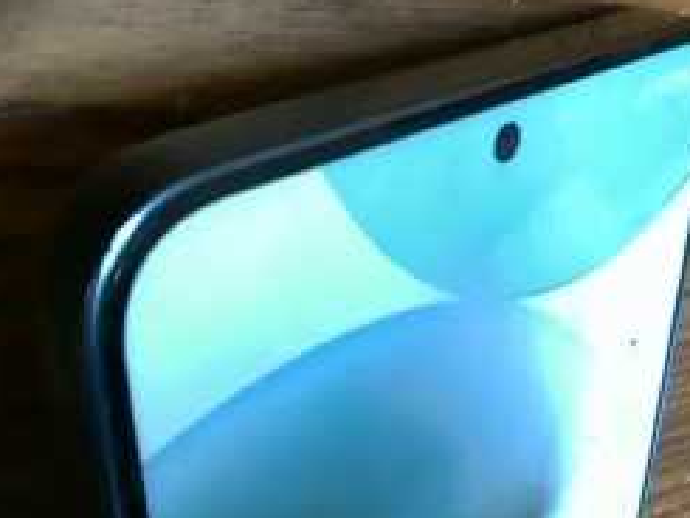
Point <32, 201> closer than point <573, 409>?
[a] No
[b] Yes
[b]
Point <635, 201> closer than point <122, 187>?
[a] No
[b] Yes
[a]
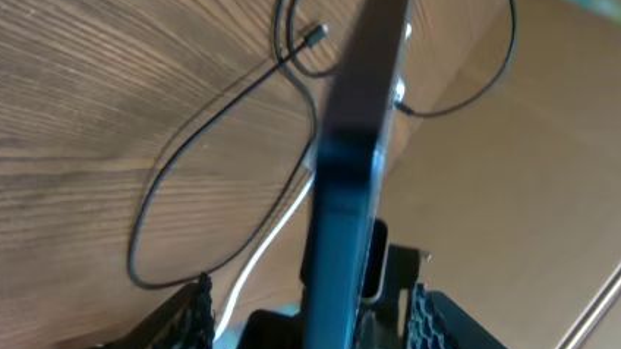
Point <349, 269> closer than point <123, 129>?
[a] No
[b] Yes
[b]
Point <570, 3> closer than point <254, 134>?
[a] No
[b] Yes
[a]
